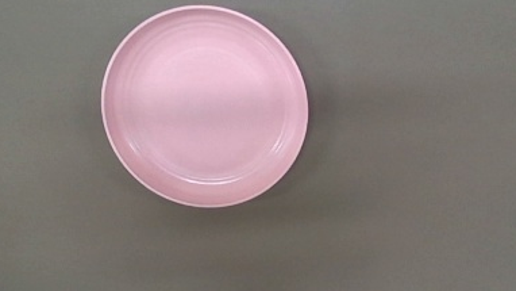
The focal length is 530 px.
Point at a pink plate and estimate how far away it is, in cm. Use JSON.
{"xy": [203, 90], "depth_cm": 51.9}
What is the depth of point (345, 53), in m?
0.511
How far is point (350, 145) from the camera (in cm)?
54.7
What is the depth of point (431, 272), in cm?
60.8
